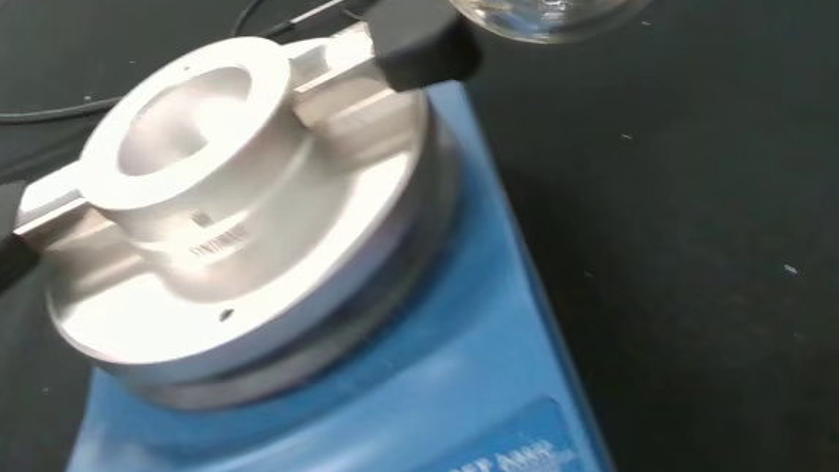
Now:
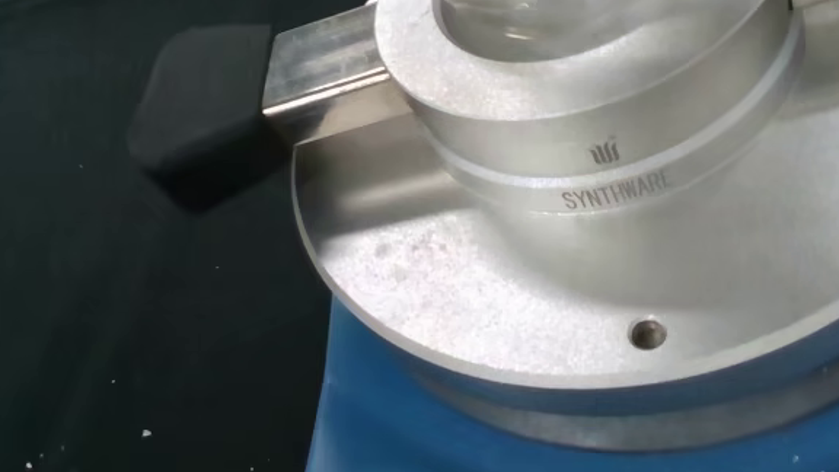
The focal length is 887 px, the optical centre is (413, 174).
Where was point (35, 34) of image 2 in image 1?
out of view
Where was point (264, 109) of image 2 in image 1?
[15, 230]
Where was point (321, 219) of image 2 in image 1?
[62, 298]
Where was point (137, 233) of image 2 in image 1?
out of view
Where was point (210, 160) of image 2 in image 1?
out of view
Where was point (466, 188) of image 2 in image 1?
[147, 261]
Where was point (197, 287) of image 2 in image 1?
[28, 405]
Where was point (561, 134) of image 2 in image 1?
[172, 210]
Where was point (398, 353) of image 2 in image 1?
[105, 367]
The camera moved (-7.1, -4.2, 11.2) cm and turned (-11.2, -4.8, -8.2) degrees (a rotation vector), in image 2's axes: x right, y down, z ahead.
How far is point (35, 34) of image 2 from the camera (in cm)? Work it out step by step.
Same point in image 1: out of view, so can't triangulate
Depth by eye ~ 50.0 cm
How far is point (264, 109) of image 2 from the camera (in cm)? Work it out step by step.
Same point in image 1: (15, 230)
Lens distortion: small
Corrected for the turn = (15, 230) rotated by (11.2, 4.8, 8.2) degrees = (105, 6)
Shift in x = 105 - 264 = -159 px
Pixels from centre = 105 - 413 = -308 px
Depth = (focal length * move right - pixels from centre * move ahead) / shift = (887 * (-7.1) - (-308) * 11.2) / (-159) = (-6297.7 - (-3449.6)) / (-159) = -2848.1 / (-159) = 17.9 cm
